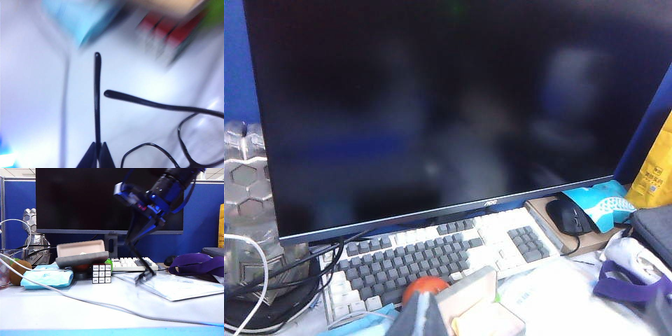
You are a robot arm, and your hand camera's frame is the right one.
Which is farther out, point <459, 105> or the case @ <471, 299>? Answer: The case @ <471, 299>
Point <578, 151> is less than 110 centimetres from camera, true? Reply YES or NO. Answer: YES
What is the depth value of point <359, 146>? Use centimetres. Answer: Approx. 36.1 centimetres
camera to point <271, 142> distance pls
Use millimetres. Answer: Approx. 317 millimetres
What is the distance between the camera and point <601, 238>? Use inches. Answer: Approx. 28.5 inches
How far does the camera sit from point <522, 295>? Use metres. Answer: Approx. 0.582 metres
